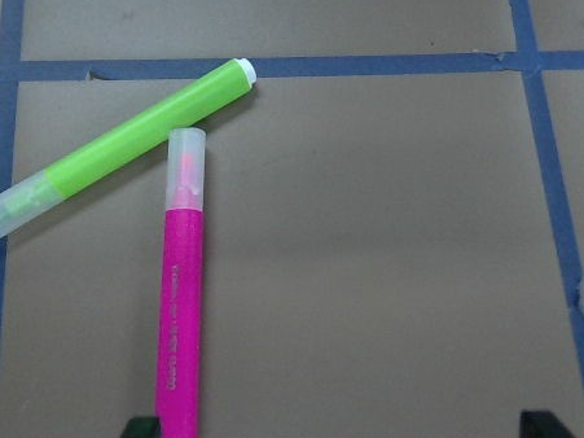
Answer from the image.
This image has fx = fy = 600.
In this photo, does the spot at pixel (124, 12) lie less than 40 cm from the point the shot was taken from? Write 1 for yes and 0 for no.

1

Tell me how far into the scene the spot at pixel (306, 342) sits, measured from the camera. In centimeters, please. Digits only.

24.2

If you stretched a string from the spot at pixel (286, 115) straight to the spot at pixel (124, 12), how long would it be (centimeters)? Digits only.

9.1

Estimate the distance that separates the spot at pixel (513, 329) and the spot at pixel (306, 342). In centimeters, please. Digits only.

8.5

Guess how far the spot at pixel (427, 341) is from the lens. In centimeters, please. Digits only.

24.4

